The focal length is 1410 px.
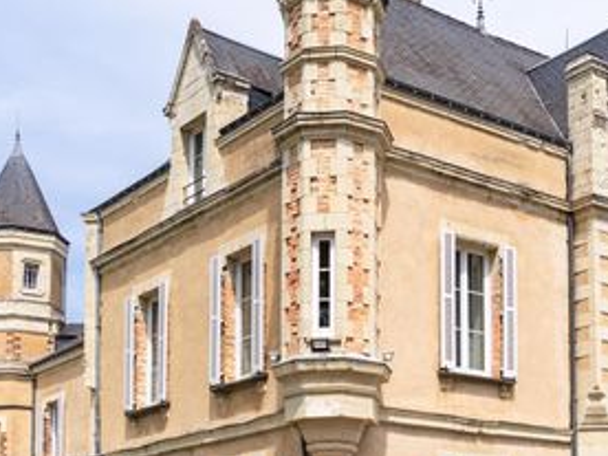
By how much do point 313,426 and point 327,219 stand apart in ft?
8.82

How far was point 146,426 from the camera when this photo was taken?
2386 cm

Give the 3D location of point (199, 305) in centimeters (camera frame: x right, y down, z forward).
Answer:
(-165, 122, 2256)

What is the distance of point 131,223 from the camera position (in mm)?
25514

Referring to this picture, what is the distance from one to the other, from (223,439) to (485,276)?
4559 millimetres

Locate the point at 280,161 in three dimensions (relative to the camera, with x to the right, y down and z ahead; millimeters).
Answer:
(-320, -927, 19867)

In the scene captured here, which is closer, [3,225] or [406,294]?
[406,294]

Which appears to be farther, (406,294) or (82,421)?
(82,421)

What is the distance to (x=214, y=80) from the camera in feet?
73.8

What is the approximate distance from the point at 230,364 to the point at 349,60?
16.9 ft

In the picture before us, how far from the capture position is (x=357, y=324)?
18.4 m

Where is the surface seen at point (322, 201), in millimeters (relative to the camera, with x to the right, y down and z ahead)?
(249, -349, 18626)

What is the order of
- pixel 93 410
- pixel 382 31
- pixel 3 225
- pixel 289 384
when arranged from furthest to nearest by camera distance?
pixel 3 225, pixel 93 410, pixel 382 31, pixel 289 384

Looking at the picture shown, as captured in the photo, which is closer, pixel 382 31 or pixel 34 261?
pixel 382 31

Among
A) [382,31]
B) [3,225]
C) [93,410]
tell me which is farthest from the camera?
[3,225]

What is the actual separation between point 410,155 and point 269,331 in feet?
10.4

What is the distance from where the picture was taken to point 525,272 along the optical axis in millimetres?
21056

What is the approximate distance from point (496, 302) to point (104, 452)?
8.55 m

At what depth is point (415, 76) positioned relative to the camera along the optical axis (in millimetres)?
21492

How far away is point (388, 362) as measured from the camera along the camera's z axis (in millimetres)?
18985

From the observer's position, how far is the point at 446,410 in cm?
1967

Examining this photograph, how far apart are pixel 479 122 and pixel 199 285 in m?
5.20

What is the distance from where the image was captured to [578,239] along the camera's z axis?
21821 mm
